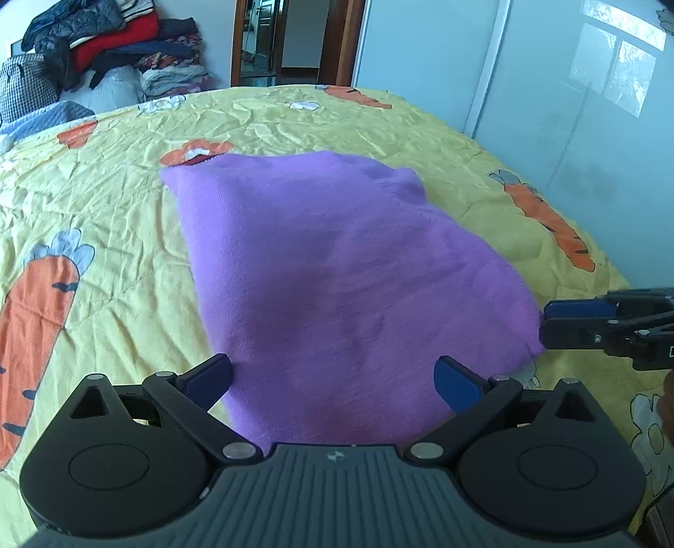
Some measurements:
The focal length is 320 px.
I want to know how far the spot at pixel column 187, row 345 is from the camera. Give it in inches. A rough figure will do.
Somewhere near 7 in.

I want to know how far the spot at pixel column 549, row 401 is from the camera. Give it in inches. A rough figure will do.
Somewhere near 3 in.

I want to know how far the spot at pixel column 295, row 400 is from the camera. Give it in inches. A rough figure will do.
Somewhere near 5 in.

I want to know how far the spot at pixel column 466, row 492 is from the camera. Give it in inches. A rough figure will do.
Somewhere near 2 in.

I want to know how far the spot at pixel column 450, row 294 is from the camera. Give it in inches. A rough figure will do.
Somewhere near 8 in.

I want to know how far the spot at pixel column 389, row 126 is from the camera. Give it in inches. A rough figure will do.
Somewhere near 20 in.

